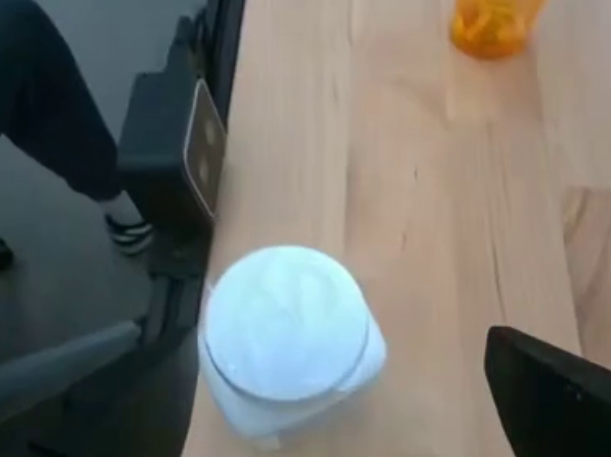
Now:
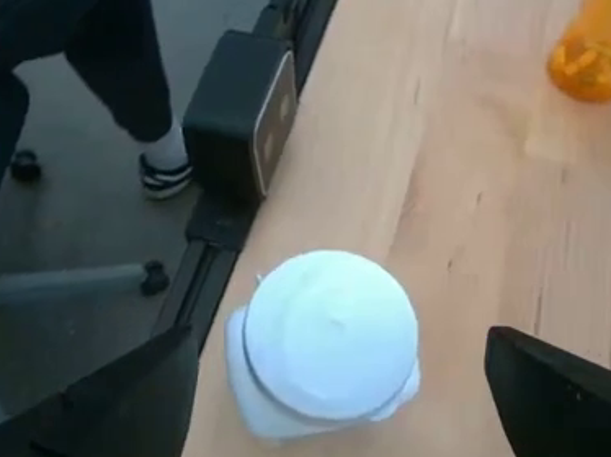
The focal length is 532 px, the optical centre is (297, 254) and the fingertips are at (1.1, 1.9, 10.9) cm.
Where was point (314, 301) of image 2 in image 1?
[262, 295]
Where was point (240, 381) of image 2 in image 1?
[219, 391]
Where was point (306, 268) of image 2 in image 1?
[250, 267]
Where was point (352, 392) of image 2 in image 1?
[315, 368]
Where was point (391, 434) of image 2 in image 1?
[383, 411]
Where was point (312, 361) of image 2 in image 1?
[271, 351]
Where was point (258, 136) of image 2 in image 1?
[190, 163]
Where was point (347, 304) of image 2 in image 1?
[291, 290]
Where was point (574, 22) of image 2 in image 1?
out of view
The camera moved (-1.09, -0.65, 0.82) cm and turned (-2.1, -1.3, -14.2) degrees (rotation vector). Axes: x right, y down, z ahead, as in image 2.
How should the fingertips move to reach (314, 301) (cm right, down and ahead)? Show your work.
Match in image 1: (262, 295)
Lens distortion: small
Corrected for the turn = (262, 295) rotated by (2.1, 1.3, 14.2) degrees = (267, 267)
Shift in x = 267 - 314 = -47 px
Pixels from centre = 267 - 297 = -30 px
Depth = (focal length × move right - pixels from centre × move ahead) / shift = (532 × (-1.09) - (-30) × 0.82) / (-47) = (-579.88 - (-24.6)) / (-47) = -555.28 / (-47) = 11.8 cm
Right of the camera = (x - centre x) × depth / focal length = (314 - 297) × 11.8 / 532 = 0.4 cm
Down from the camera = (y - centre y) × depth / focal length = (301 - 254) × 11.8 / 532 = 1.0 cm
From the fingertips = (right, down, depth) - fingertips = (0.4, 1.0, 11.8) - (1.1, 1.9, 10.9) = (-0.7, -0.9, 0.9) cm
Would closing now pinch that exact spot? maybe
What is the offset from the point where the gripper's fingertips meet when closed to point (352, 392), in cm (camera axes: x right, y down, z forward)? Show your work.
Match in image 1: (315, 368)
Lens distortion: small
Corrected for the turn = (315, 368) rotated by (2.1, 1.3, 14.2) degrees = (301, 350)
Shift in x = 301 - 352 = -51 px
Pixels from centre = 301 - 297 = 4 px
Depth = (focal length × move right - pixels from centre × move ahead) / shift = (532 × (-1.09) - 4 × 0.82) / (-51) = (-579.88 - 3.28) / (-51) = -583.16 / (-51) = 11.4 cm
Right of the camera = (x - centre x) × depth / focal length = (352 - 297) × 11.4 / 532 = 1.2 cm
Down from the camera = (y - centre y) × depth / focal length = (392 - 254) × 11.4 / 532 = 3.0 cm
From the fingertips = (right, down, depth) - fingertips = (1.2, 3.0, 11.4) - (1.1, 1.9, 10.9) = (0.1, 1.1, 0.5) cm
Would closing now pinch that exact spot? maybe
